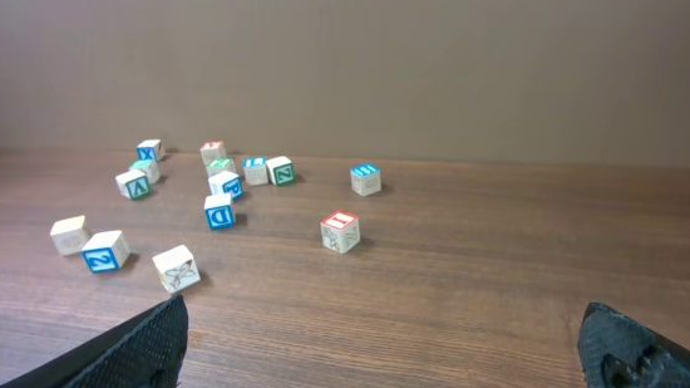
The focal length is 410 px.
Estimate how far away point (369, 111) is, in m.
0.618
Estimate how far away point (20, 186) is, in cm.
63.2
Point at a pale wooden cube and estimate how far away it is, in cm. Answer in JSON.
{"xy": [175, 263], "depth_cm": 37.7}
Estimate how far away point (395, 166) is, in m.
0.613
